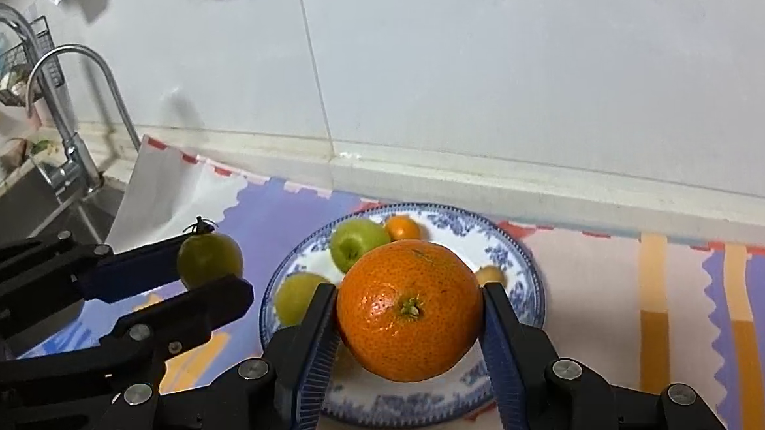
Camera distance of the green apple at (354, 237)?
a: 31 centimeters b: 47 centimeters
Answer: a
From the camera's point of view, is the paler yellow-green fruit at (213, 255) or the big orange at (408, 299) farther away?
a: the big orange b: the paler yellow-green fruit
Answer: b
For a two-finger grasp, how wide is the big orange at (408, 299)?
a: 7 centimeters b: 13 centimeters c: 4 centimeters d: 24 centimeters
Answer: c
